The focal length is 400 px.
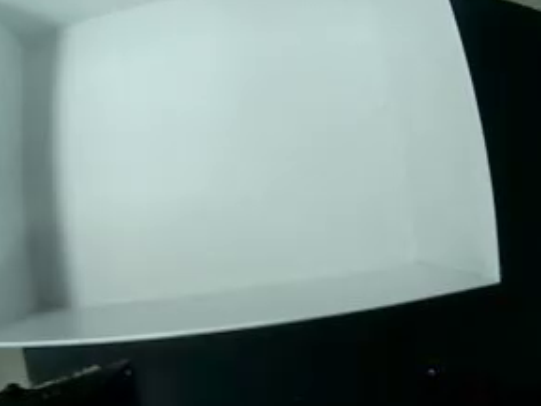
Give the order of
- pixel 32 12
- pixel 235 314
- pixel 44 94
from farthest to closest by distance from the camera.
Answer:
pixel 44 94 → pixel 32 12 → pixel 235 314

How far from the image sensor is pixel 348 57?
0.347 m

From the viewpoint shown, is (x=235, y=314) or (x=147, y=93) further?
(x=147, y=93)

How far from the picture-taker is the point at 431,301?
339 mm

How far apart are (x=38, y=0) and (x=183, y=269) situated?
292mm

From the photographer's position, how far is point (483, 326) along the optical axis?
0.336 m

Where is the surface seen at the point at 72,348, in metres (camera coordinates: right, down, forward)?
(-0.196, 0.140, 0.337)

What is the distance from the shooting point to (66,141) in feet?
1.132

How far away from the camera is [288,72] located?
346 millimetres

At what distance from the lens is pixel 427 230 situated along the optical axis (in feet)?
0.995

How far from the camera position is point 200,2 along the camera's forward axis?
1.150 ft

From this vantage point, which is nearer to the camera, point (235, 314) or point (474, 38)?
point (235, 314)

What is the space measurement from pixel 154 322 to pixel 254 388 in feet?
0.454

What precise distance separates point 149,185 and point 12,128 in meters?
0.158

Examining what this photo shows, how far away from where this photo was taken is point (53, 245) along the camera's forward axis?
0.340m

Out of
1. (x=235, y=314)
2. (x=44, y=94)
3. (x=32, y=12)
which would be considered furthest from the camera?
(x=44, y=94)

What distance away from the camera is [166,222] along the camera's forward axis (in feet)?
1.117

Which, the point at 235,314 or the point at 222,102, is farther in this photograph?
the point at 222,102

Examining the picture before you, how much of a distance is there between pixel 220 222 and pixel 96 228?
0.117 metres

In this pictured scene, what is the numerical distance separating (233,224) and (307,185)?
0.071m

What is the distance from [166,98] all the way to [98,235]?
139 millimetres

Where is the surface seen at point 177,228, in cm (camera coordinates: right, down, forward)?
(-8.1, 2.2, 34.0)

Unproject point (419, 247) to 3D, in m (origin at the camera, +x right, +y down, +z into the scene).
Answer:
(0.130, 0.037, 0.328)
